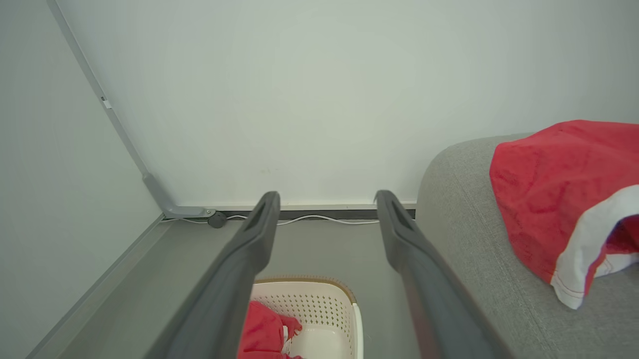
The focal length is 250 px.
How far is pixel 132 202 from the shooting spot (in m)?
0.716

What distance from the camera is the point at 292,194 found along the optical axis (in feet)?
2.482

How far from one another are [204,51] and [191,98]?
0.421 ft

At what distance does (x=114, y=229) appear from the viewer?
0.657 metres

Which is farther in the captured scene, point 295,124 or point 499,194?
point 295,124

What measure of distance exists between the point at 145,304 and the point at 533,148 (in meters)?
0.830

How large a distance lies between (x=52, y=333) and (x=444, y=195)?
0.850m

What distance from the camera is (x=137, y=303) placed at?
2.010ft

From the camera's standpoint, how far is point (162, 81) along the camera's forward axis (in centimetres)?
61.6

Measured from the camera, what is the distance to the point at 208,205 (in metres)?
0.833

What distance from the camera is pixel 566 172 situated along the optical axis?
0.666 ft

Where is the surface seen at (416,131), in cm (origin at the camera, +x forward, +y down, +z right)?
(58.9, -11.0, 23.3)

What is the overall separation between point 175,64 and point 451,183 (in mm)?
654

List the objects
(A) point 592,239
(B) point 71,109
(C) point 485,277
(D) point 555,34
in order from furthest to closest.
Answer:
(B) point 71,109 → (D) point 555,34 → (C) point 485,277 → (A) point 592,239

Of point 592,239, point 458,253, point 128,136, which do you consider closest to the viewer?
point 592,239

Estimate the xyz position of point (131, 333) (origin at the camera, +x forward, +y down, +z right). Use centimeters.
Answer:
(54.7, 35.8, -43.3)

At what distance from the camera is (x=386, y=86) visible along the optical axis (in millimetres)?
545

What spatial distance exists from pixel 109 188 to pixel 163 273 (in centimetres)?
27.8

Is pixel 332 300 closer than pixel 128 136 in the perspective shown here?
Yes

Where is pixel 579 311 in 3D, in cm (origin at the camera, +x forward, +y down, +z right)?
(18.3, 10.6, 20.6)

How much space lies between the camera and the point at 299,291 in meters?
0.474

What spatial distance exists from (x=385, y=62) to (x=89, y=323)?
3.080ft

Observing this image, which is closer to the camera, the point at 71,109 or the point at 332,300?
the point at 332,300
